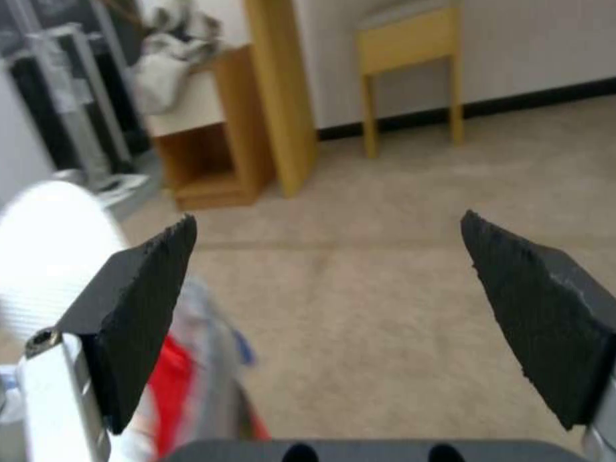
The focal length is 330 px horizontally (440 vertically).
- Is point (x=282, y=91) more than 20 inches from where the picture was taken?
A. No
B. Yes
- B.
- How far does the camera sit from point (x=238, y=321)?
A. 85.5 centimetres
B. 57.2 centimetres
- A.
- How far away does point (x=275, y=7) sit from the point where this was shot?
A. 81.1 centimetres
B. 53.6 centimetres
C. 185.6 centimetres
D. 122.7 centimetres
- D.
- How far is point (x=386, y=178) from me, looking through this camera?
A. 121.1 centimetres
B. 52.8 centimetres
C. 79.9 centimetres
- A.
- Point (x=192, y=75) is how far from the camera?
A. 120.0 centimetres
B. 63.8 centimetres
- A.
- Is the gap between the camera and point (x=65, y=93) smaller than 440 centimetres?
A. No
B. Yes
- B.
